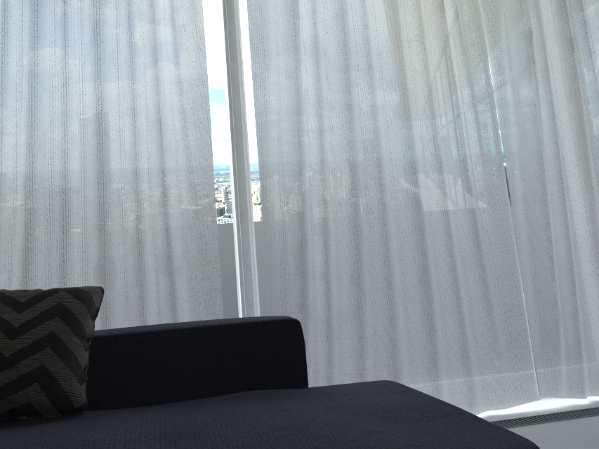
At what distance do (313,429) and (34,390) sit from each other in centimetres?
72

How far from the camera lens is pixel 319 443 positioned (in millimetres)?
1208

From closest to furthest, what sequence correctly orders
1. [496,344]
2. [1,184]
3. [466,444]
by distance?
[466,444], [1,184], [496,344]

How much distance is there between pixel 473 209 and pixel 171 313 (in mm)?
1332

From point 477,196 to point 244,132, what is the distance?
1.07 meters

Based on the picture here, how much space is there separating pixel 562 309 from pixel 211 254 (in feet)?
5.11

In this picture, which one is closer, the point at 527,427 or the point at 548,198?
the point at 527,427

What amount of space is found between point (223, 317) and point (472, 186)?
1227 millimetres

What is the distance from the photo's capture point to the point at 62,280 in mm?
2387

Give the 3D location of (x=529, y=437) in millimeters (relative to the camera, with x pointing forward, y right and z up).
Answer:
(2298, 813, -747)

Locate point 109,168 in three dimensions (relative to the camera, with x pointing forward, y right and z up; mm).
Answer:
(2455, -760, 225)

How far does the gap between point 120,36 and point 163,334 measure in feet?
4.55

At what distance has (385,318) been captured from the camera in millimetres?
2598

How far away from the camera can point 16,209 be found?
7.95ft

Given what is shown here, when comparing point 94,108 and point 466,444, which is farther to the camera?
point 94,108

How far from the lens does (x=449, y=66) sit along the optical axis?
273cm

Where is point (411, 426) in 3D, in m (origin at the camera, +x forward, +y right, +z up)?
(1.36, 0.24, -0.42)

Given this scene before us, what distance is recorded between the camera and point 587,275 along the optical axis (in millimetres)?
2827

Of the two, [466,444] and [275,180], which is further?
[275,180]

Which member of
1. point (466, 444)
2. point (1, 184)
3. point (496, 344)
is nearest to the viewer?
point (466, 444)

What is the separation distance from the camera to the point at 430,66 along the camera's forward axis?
9.09 feet

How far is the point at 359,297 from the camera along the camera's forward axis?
256 cm

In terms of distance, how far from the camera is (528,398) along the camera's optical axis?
2.70 metres
